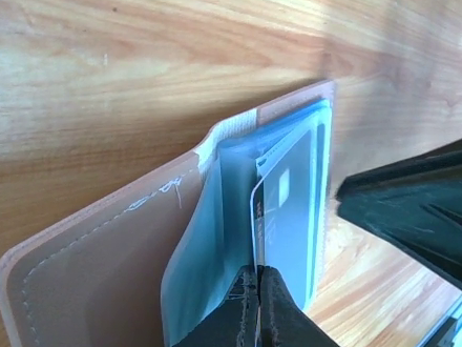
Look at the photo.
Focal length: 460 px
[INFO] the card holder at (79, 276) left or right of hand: left
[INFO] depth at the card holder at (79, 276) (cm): 11.0
